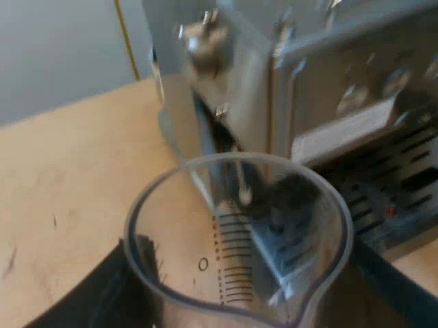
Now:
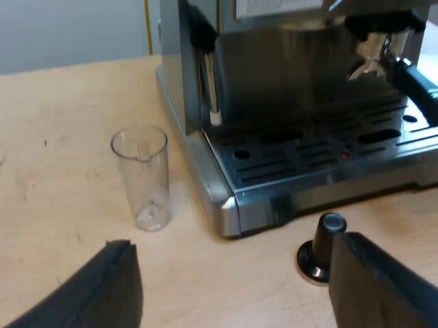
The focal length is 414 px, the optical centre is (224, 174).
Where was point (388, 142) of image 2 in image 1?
[435, 187]
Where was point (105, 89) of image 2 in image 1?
[103, 135]
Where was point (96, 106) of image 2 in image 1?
[99, 162]
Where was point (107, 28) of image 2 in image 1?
[76, 28]
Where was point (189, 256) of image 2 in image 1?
out of view
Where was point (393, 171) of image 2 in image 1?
out of view
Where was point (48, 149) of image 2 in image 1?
[59, 231]
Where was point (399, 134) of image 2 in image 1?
out of view
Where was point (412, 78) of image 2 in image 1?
out of view
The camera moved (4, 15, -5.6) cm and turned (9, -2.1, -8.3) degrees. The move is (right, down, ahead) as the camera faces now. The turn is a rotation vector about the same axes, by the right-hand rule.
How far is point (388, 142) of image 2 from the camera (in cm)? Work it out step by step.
Same point in image 1: (435, 187)
Lens distortion: small
Without the rotation = (435, 187) rotated by (-9, 2.1, 8.3) degrees = (451, 287)
Parallax in y = 287 - 142 = 145 px
Pixels from centre = 287 - 174 = 113 px
Depth = (focal length * move down - pixels from centre * move ahead) / parallax = (414 * 15 - 113 * (-5.6)) / 145 = (6210 - (-632.8)) / 145 = 6842.8 / 145 = 47.2 cm
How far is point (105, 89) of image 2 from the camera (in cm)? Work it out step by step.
Same point in image 1: (103, 135)
Lens distortion: small
Without the rotation = (103, 135) rotated by (-9, 2.1, 8.3) degrees = (122, 184)
Parallax in y = 184 - 89 = 95 px
Pixels from centre = 184 - 174 = 10 px
Depth = (focal length * move down - pixels from centre * move ahead) / parallax = (414 * 15 - 10 * (-5.6)) / 95 = (6210 - (-56)) / 95 = 6266 / 95 = 66.0 cm
